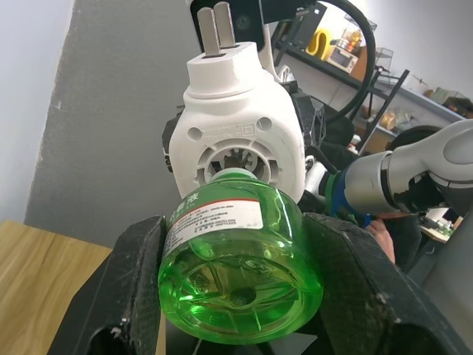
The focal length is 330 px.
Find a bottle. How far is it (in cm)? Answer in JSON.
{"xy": [238, 282], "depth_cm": 8.5}
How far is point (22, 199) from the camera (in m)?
0.672
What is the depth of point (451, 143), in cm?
26.3
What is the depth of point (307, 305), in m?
0.087
